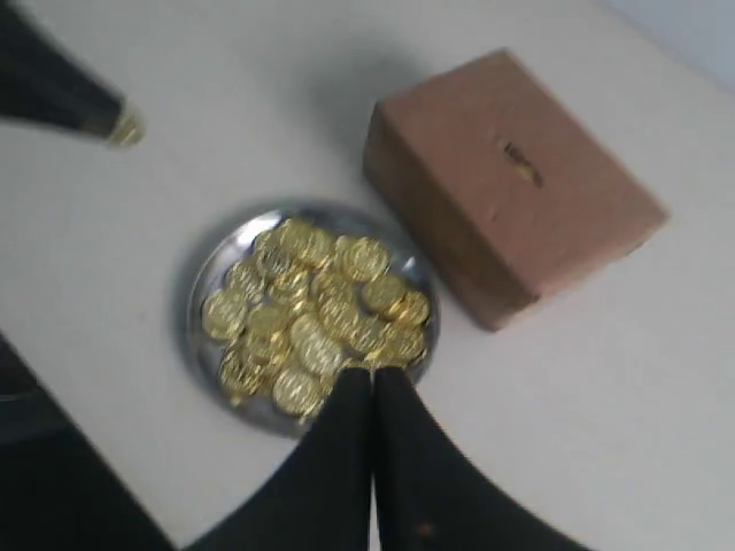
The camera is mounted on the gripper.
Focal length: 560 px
Q: Grasp planning: width of the box?
A. 7.4 centimeters
B. 16.2 centimeters
C. 3.4 centimeters
D. 35.4 centimeters
A: B. 16.2 centimeters
Q: camera to the gold coin near [296, 390] distance pls
A. 167.2 centimeters
B. 86.2 centimeters
C. 44.4 centimeters
A: C. 44.4 centimeters
Q: Estimate depth: the box.
A. 41.8 centimeters
B. 19.6 centimeters
A: A. 41.8 centimeters
